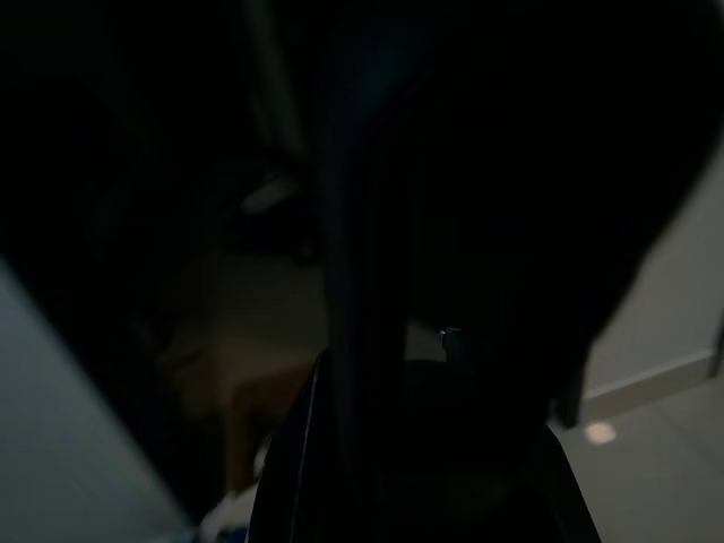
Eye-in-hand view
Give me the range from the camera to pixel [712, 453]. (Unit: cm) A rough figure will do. About 88 cm from the camera.
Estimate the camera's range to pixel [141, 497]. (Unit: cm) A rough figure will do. It's roughly 81 cm from the lens.
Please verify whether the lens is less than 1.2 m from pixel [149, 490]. yep
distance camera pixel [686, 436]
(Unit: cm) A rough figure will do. 90 cm from the camera.
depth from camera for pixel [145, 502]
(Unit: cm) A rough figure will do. It's 81 cm away.
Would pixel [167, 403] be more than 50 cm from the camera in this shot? yep
